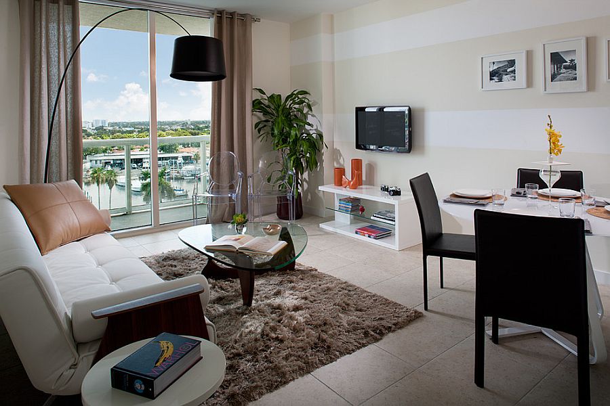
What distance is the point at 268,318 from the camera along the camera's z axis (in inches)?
109

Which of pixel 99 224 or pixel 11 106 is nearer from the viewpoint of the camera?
pixel 99 224

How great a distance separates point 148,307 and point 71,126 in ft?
10.8

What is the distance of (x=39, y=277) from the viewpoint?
1609 millimetres

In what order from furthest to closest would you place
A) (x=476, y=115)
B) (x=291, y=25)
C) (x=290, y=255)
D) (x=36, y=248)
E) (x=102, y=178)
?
(x=291, y=25)
(x=102, y=178)
(x=476, y=115)
(x=290, y=255)
(x=36, y=248)

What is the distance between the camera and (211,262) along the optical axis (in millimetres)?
3461

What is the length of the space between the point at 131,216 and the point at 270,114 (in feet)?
6.88

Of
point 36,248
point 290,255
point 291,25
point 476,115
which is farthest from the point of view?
point 291,25

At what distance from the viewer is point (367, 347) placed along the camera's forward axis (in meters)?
2.47

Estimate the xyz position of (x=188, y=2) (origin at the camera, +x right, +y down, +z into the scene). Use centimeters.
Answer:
(-128, -219, 488)

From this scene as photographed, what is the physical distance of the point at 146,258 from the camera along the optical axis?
4.05 meters

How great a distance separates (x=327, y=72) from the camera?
555cm

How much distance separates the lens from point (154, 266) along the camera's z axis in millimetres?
3811

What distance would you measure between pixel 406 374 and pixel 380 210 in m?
3.06

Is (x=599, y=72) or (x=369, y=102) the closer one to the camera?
(x=599, y=72)

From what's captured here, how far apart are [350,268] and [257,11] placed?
3360 mm

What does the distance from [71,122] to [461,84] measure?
375cm

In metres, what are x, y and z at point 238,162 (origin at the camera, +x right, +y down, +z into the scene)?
(-0.81, -0.49, 5.46)

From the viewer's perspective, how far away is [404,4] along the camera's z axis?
4.62 metres

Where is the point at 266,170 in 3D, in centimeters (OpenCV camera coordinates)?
(-51, -44, 594)

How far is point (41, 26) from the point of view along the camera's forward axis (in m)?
4.06

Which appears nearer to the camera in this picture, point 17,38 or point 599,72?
point 599,72

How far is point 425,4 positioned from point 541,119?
1.68 m
